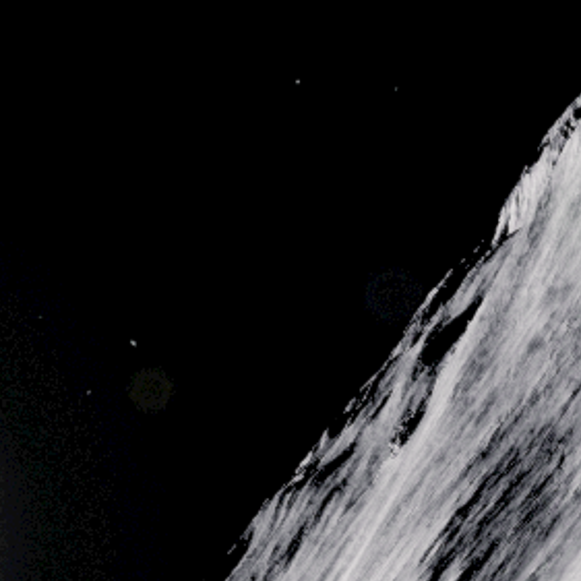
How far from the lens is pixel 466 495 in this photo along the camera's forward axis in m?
34.9

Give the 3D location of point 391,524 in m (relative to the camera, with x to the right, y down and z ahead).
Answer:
(8.35, 19.45, 53.31)

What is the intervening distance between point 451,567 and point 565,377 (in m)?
16.7

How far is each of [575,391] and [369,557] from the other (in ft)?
84.7

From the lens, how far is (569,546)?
16.9 meters

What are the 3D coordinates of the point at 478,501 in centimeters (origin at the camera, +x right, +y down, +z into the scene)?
(894, 1018, 3115)

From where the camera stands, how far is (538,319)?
66928 millimetres

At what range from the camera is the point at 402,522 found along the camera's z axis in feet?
158

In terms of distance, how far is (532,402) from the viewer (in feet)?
134

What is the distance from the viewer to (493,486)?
31.3 meters

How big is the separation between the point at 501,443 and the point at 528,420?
2197 mm

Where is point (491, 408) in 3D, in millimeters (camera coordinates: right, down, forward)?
(16155, 9809, 53621)

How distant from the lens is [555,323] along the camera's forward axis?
56050 mm

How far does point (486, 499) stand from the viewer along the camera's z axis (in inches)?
1189

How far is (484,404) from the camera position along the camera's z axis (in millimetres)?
58652

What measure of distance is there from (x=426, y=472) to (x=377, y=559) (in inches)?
565
